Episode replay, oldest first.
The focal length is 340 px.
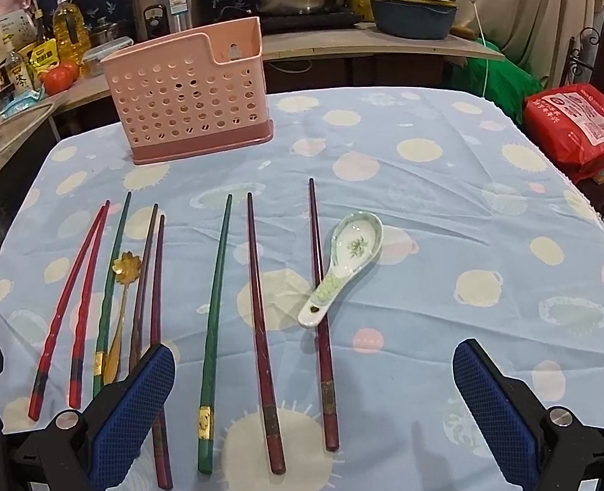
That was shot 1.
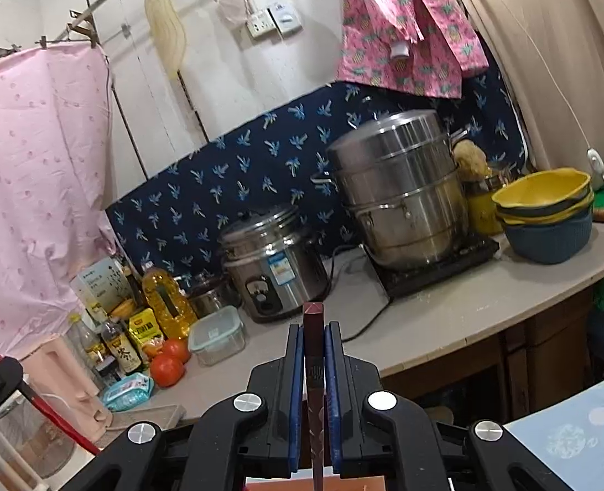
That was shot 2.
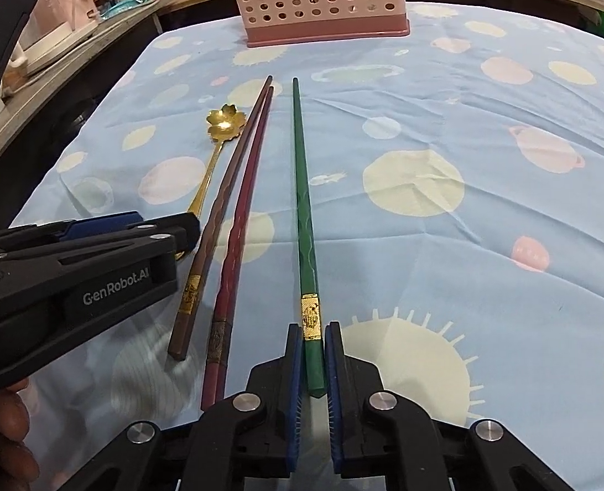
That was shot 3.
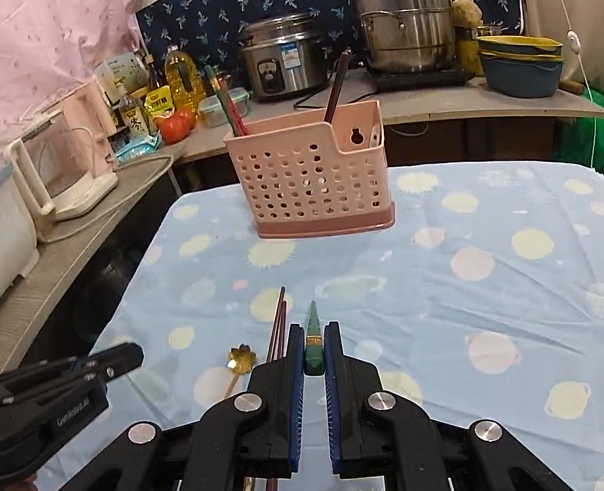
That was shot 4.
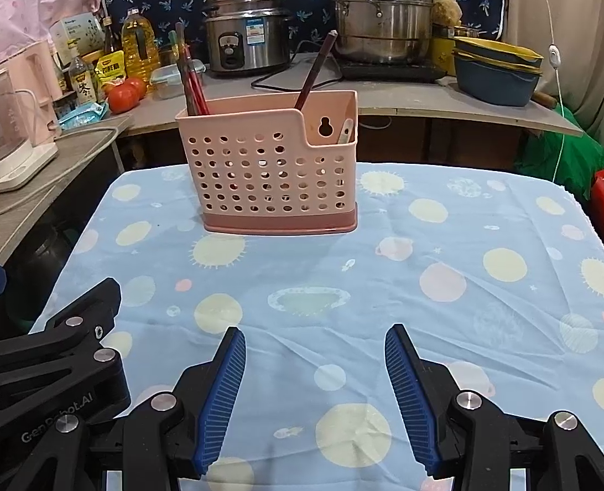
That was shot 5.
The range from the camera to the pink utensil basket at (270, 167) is 14 in.
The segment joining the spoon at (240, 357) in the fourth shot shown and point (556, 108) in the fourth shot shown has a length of 32 in.
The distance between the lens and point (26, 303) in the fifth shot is 21 in.
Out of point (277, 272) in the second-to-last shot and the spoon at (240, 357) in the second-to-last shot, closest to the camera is the spoon at (240, 357) in the second-to-last shot.
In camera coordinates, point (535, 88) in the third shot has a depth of 8 in.
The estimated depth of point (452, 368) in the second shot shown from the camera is 26 in.
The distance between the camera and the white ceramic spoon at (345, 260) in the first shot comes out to 10 in.
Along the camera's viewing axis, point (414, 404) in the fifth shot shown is 3 in out.
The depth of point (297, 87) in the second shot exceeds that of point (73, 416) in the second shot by 22 in.
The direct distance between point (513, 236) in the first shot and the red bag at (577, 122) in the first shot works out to 33 in.
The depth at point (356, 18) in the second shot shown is 36 in.
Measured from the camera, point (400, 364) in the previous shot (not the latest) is 10 in away.
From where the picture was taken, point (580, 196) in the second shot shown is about 20 in away.
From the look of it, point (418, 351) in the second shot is 22 in from the camera.
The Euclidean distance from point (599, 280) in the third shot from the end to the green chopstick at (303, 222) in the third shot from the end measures 6 in.
